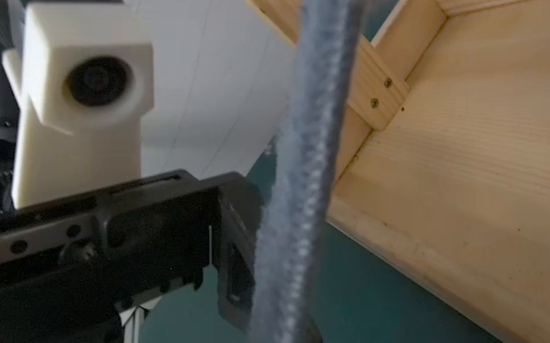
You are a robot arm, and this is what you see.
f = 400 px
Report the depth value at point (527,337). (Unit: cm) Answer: approx. 15.1 centimeters
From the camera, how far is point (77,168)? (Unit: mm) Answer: approx. 146 millimeters
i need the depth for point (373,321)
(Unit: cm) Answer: approx. 27.1 centimeters
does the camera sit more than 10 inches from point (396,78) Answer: yes
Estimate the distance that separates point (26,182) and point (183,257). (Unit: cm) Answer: approx. 6.8 centimeters
